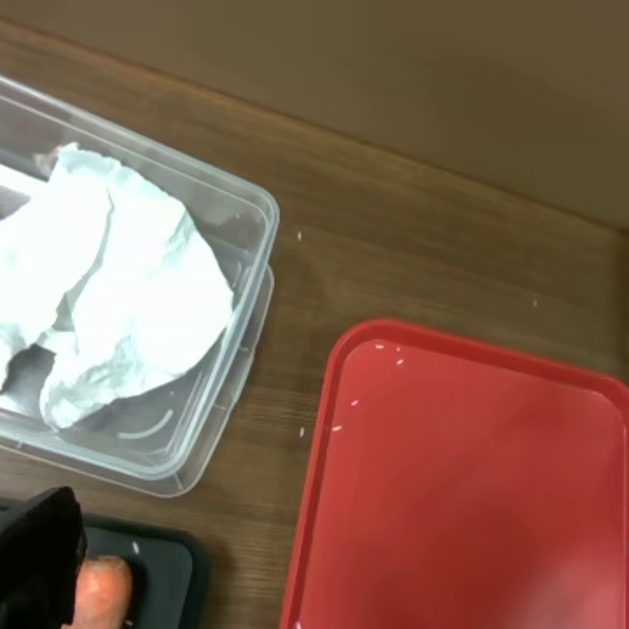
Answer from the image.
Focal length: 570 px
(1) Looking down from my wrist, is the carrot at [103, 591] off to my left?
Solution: yep
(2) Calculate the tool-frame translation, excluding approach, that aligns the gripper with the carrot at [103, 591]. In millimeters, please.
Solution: 150 left / 216 down
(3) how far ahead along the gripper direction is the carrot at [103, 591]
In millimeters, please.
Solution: 152
